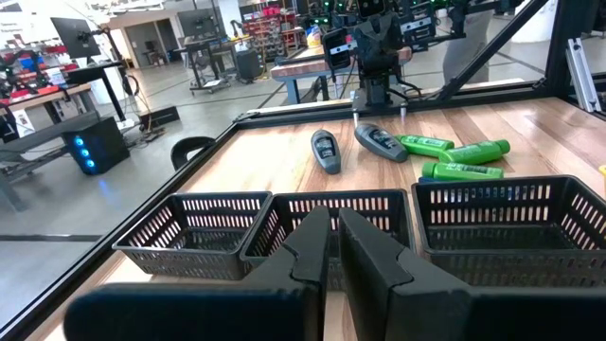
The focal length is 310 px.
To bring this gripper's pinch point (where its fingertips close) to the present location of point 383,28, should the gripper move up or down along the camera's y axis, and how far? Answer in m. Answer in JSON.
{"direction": "up", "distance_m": 0.258}

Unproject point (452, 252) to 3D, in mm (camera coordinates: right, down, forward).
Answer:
(123, 66, 255)

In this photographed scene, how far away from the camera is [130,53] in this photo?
4.355 metres

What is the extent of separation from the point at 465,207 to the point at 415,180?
124 mm

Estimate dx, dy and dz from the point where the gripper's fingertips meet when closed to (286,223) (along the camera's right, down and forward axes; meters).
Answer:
(-0.033, 0.042, 0.272)

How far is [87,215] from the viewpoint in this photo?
2.390 m

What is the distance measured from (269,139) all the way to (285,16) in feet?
13.440

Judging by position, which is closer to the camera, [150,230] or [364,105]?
[150,230]

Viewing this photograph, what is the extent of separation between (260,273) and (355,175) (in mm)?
455

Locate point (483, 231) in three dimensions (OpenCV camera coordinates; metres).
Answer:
(0.196, 0.064, 0.335)

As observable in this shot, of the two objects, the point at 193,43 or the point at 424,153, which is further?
the point at 193,43

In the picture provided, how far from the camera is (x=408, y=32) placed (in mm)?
519

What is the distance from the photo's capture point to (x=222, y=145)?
747 millimetres

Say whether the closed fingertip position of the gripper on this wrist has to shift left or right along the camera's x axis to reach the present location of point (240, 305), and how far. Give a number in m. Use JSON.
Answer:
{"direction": "left", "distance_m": 0.017}

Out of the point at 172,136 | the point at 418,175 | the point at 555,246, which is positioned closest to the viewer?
the point at 555,246

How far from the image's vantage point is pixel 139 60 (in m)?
4.503

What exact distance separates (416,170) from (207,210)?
323 millimetres

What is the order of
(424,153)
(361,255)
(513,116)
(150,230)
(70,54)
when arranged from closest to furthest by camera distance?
(361,255)
(150,230)
(424,153)
(513,116)
(70,54)

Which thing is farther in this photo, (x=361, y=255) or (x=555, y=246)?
(x=555, y=246)

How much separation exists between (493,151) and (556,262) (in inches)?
9.97

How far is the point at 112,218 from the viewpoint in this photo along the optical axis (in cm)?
227.3

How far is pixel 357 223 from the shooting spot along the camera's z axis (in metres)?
0.091

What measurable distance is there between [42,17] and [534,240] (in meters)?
4.007

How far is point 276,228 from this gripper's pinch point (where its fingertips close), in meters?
0.259

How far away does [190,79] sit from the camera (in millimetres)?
4914

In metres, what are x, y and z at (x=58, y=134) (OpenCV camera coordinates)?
(-2.422, -0.387, 2.977)

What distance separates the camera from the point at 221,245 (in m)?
0.404
